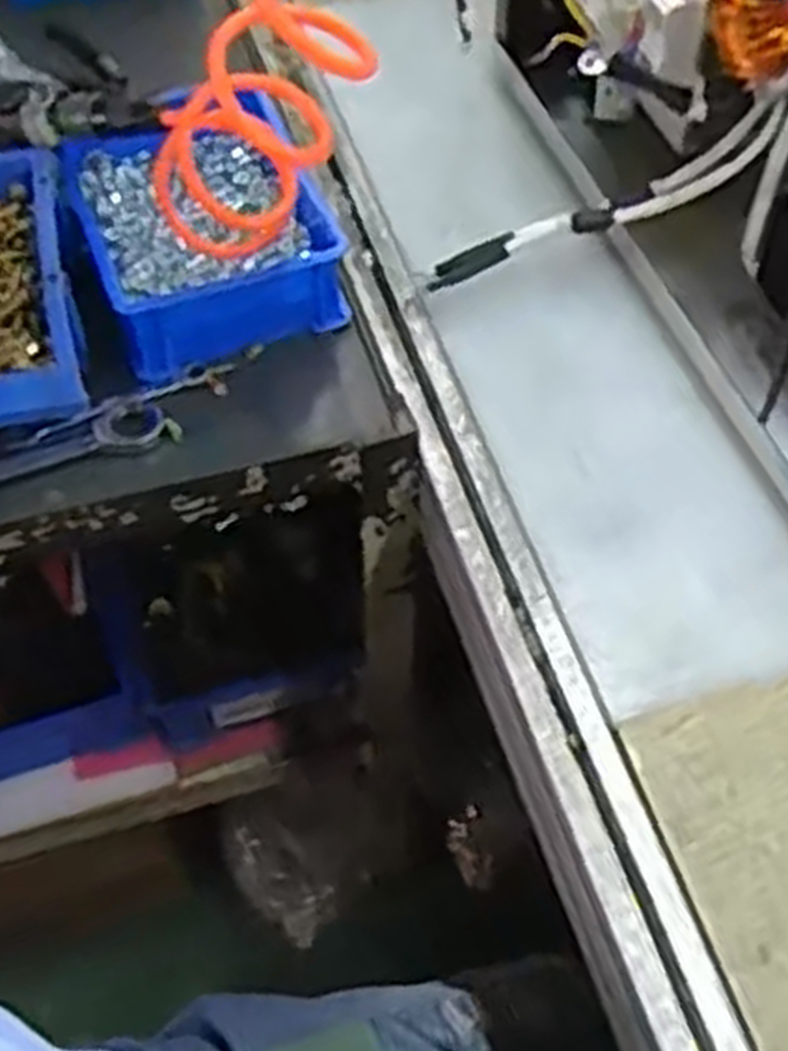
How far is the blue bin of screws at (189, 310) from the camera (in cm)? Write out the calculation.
Endpoints: (88, 137), (165, 385)
True size ≈ 16.8 cm
Size in the image = √((165 − 88)² + (385 − 137)²) = 260 px
Focal length ≈ 1200 px
Depth = focal length × true size ÷ size in the image = 1200 × 16.8 ÷ 260 = 77.5 cm
